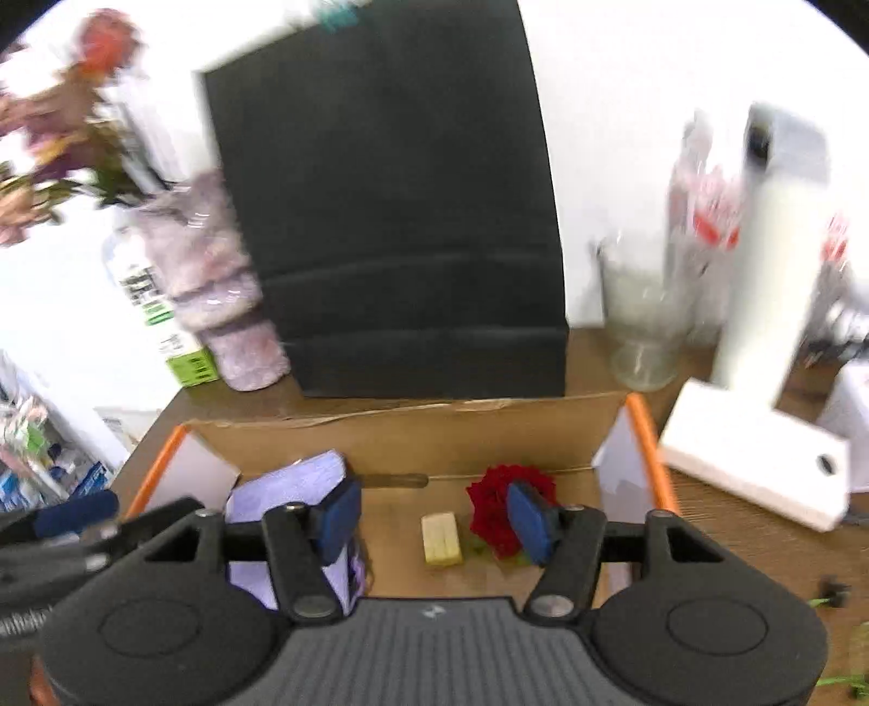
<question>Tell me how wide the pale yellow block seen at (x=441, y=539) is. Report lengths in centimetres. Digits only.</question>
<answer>2.2</answer>
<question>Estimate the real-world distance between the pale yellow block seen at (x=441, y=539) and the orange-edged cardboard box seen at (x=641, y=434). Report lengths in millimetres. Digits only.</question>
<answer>130</answer>
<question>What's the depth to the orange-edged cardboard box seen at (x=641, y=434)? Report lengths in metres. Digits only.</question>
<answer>0.190</answer>
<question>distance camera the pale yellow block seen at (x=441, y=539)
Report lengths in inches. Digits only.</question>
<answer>9.1</answer>
